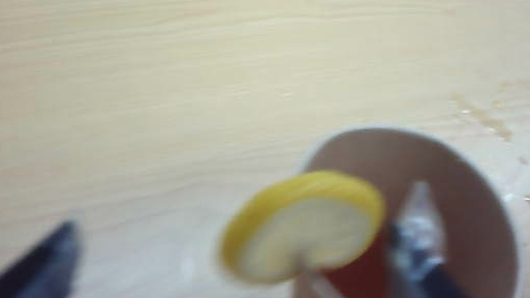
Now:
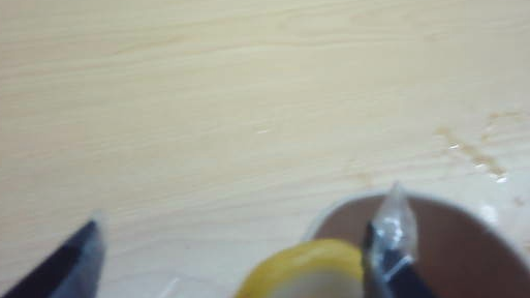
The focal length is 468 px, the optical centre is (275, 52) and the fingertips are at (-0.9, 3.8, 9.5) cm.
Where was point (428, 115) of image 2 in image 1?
[442, 82]
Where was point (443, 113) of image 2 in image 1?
[457, 81]
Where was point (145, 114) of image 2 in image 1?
[178, 78]
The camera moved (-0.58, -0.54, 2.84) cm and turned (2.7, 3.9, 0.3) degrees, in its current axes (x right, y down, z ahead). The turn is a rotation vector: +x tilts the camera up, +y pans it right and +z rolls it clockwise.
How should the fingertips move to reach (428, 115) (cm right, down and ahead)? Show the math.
In image 1: (442, 82)
Lens distortion: small
Without the rotation = (442, 82) rotated by (-2.7, -3.9, -0.3) degrees = (408, 103)
Disparity in x = 408 - 428 = -20 px
Pixels from centre = 408 - 275 = 133 px
Depth = (focal length * move right - pixels from centre * move ahead) / disparity = (468 * (-0.58) - 133 * 2.84) / (-20) = (-271.44 - 377.72) / (-20) = -649.16 / (-20) = 32.5 cm
Right of the camera = (x - centre x) * depth / focal length = (428 - 275) * 32.5 / 468 = 10.6 cm
Down from the camera = (y - centre y) * depth / focal length = (115 - 52) * 32.5 / 468 = 4.4 cm
From the fingertips = (right, down, depth) - fingertips = (10.6, 4.4, 32.5) - (-0.9, 3.8, 9.5) = (11.5, 0.6, 23.0) cm
Would the fingertips close on that exact spot? no
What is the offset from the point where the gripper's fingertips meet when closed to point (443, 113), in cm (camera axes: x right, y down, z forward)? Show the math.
In image 1: (457, 81)
Lens distortion: small
Without the rotation = (457, 81) rotated by (-2.7, -3.9, -0.3) degrees = (422, 101)
Disparity in x = 422 - 443 = -21 px
Pixels from centre = 422 - 275 = 147 px
Depth = (focal length * move right - pixels from centre * move ahead) / disparity = (468 * (-0.58) - 147 * 2.84) / (-21) = (-271.44 - 417.48) / (-21) = -688.92 / (-21) = 32.8 cm
Right of the camera = (x - centre x) * depth / focal length = (443 - 275) * 32.8 / 468 = 11.8 cm
Down from the camera = (y - centre y) * depth / focal length = (113 - 52) * 32.8 / 468 = 4.3 cm
From the fingertips = (right, down, depth) - fingertips = (11.8, 4.3, 32.8) - (-0.9, 3.8, 9.5) = (12.7, 0.5, 23.3) cm
Would the fingertips close on that exact spot? no
